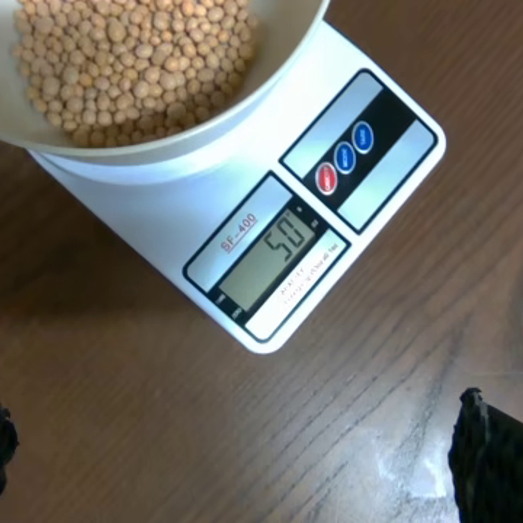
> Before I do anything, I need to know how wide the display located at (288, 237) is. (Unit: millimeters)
20
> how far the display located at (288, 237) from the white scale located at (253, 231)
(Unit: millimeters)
18
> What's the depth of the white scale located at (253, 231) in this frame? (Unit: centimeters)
23.7
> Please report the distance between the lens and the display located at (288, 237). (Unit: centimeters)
23.8
